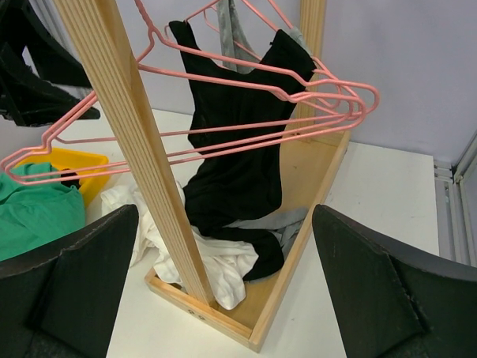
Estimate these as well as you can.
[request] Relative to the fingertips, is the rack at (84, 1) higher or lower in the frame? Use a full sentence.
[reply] In the frame, the rack at (84, 1) appears higher than the fingertips.
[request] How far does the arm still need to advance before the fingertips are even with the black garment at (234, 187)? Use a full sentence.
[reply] Projected onto the approach axis, the distance from the fingertips to the black garment at (234, 187) comes to 26.0 cm.
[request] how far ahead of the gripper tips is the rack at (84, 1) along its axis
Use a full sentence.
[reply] Only counting the approach direction, the rack at (84, 1) is forward of the fingertip plane by 12.8 cm.
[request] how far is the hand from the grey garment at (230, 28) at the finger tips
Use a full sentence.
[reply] Distance from the claw tips to the grey garment at (230, 28) is estimated at 44.0 cm.
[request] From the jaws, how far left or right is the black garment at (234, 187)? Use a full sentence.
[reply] The arm's lateral step to align the jaws with the black garment at (234, 187) is 1.5 cm to the right.
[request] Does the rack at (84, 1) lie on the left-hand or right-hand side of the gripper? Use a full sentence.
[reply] With respect to the fingers, the rack at (84, 1) is located on the left.
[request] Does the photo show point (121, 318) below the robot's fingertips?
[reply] Yes.
